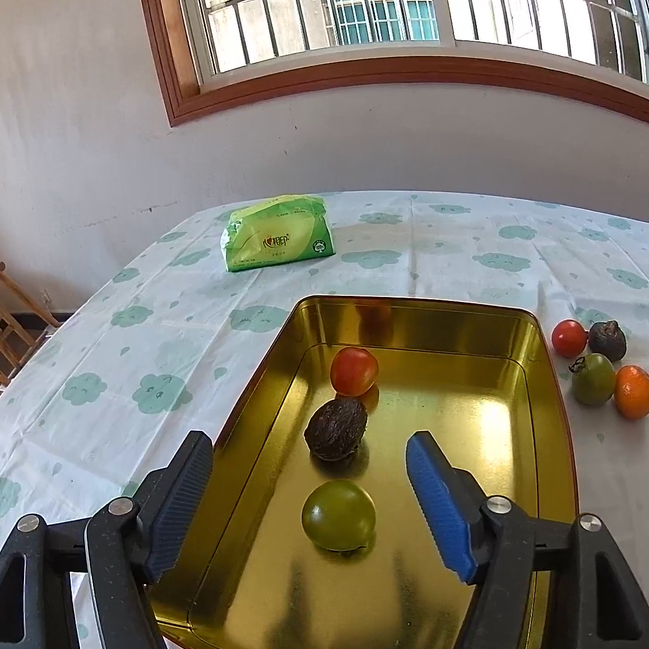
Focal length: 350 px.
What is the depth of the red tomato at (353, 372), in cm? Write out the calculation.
Real span ~ 3.2 cm
Endpoints: (330, 369), (377, 375)
Span in pixels = sqrt((377 - 330)**2 + (375 - 369)**2) = 47 px
Distance from the camera = focal length * real span / span in pixels = 350 * 3.2 / 47 = 23.8 cm
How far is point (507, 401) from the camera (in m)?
0.210
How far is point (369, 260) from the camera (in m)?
0.386
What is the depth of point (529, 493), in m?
0.158
